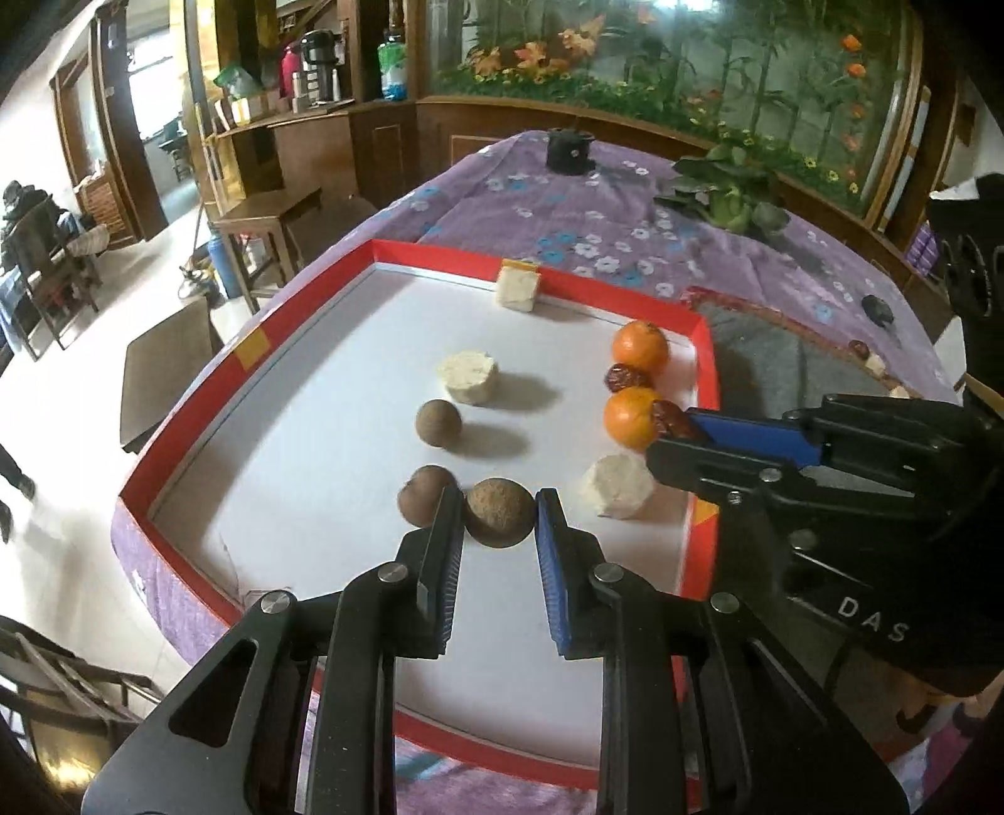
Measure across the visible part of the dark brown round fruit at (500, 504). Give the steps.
True span ≈ 2.1 cm
Edge pixels: (500, 478), (500, 547)
Apparent span = 547 - 478 = 69 px
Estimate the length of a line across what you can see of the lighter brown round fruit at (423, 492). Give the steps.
True span ≈ 2.6 cm
Edge pixels: (407, 521), (440, 466)
Apparent span = sqrt((440 - 407)^2 + (521 - 466)^2) = 64 px
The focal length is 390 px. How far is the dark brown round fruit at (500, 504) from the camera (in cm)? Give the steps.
Distance = focal length * true span / apparent span = 390 * 2.1 / 69 = 11.9 cm
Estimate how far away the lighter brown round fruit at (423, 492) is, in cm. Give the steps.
Distance = focal length * true span / apparent span = 390 * 2.6 / 64 = 15.8 cm
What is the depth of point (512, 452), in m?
0.182
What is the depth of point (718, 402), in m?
0.175
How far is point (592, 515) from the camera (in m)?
0.163
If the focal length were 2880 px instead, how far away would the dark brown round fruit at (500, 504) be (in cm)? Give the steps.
Distance = focal length * true span / apparent span = 2880 * 2.1 / 69 = 87.7 cm
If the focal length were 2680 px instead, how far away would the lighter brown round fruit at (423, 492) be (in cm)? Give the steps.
Distance = focal length * true span / apparent span = 2680 * 2.6 / 64 = 108.9 cm
